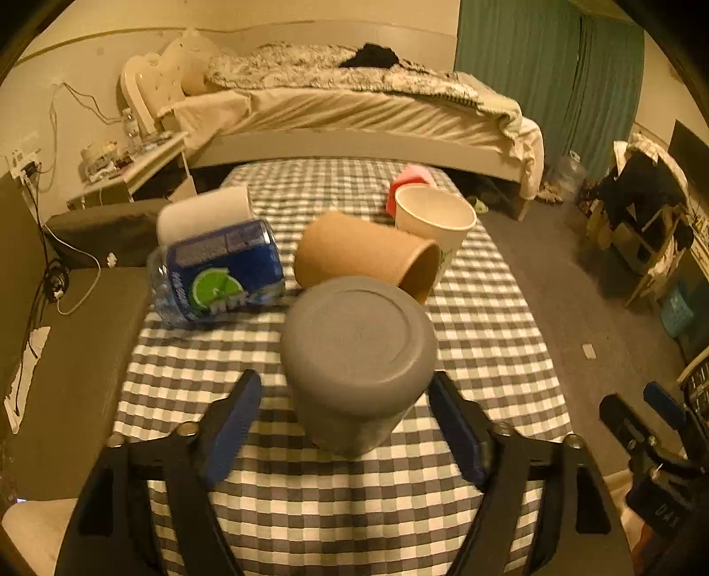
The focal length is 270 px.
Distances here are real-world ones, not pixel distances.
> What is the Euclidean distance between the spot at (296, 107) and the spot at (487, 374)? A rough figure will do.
It comes to 1207 millimeters.
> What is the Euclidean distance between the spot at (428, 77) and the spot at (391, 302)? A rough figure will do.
It comes to 1363 millimeters.
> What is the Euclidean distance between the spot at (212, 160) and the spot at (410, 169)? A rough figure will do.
It comes to 1138 millimeters.
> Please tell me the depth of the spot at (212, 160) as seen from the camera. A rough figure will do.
Roughly 1058 millimeters from the viewpoint.
